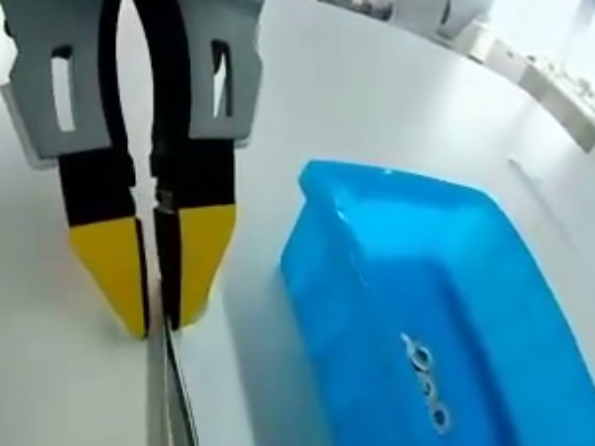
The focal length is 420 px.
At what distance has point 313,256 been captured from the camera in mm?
157

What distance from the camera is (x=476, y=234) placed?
21.4 centimetres

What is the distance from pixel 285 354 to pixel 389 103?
0.313 metres

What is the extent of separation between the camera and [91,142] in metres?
0.109

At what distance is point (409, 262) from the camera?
22.0 cm

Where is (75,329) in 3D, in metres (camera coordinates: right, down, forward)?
(-0.080, 0.037, 0.131)

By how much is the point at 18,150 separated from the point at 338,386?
19.8 centimetres

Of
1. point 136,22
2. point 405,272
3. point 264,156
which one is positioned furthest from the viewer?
point 136,22

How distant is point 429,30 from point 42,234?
2.222 meters

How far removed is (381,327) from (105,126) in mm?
99

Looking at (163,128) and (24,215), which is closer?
(163,128)

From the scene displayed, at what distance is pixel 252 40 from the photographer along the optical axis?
13.0 centimetres

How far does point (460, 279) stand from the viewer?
0.722 ft

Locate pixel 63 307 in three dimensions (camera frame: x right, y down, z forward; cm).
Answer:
(-8.7, 2.9, 13.5)

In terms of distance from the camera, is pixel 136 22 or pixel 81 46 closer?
pixel 81 46

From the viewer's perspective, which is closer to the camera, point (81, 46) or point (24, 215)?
point (81, 46)

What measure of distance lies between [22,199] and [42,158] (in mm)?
84

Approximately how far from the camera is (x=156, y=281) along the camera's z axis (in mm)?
160

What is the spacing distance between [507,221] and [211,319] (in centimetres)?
15.8

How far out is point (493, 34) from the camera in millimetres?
2864

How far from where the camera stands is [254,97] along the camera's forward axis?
13.6 centimetres

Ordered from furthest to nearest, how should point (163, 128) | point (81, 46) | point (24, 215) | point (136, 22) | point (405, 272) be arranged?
point (136, 22) → point (405, 272) → point (24, 215) → point (163, 128) → point (81, 46)

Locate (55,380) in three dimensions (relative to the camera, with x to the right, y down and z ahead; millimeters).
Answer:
(-80, 51, 115)
